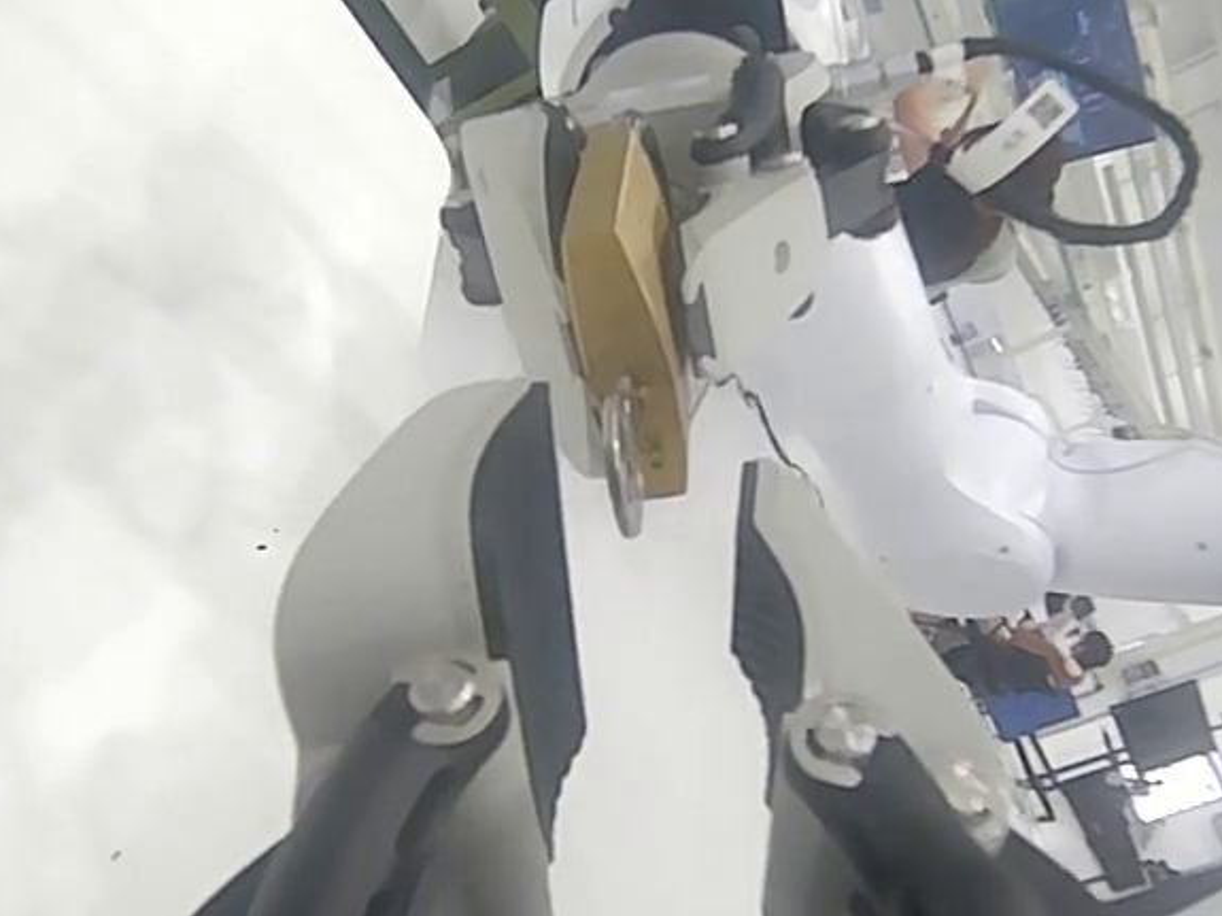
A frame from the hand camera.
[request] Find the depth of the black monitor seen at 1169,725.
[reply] 488.2 centimeters
